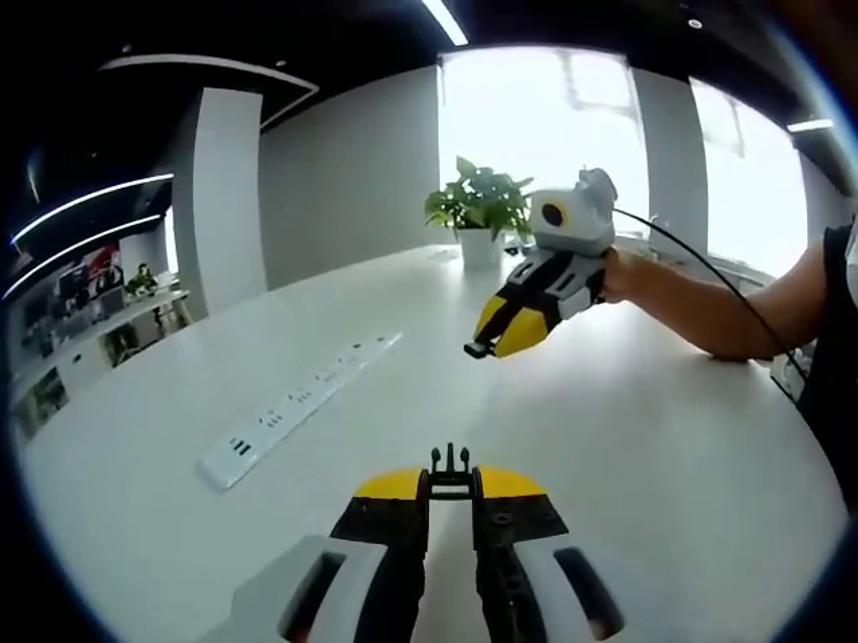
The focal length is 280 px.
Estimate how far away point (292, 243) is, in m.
2.725
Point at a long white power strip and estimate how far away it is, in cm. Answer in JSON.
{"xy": [246, 445], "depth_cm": 18.8}
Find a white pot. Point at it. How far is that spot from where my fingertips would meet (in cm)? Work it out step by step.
Where the fingertips would meet: pixel (436, 448), depth ≈ 12.4 cm
White pot: pixel (480, 253), depth ≈ 84.8 cm
Forward = object depth - fingertip depth = 84.8 - 12.4 = 72.4 cm
Right of the fingertips ≈ 12.1 cm
Down from the fingertips ≈ -31.3 cm
Straight-line distance = √(forward² + right² + down²) = √(72.4² + 12.1² + (-31.3)²) = 79.8 cm
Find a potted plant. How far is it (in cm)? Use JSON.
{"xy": [484, 204], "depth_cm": 73.9}
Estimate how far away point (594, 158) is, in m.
1.659
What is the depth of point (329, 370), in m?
0.311
